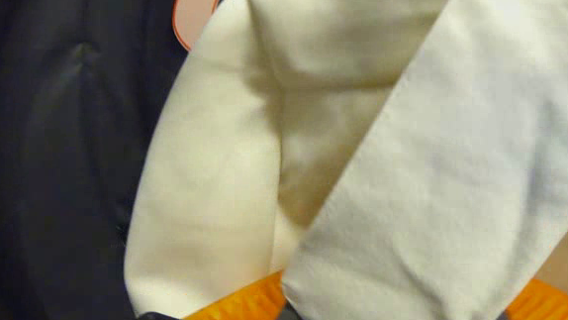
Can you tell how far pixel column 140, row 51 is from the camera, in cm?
The depth is 71.7 cm.
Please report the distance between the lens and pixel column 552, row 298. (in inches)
Roughly 2.6 in.
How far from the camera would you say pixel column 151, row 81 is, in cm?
73.7 cm from the camera.
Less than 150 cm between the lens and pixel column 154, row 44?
yes
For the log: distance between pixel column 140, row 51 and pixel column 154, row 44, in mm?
I get 69 mm.
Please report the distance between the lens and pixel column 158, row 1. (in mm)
It's 623 mm away.
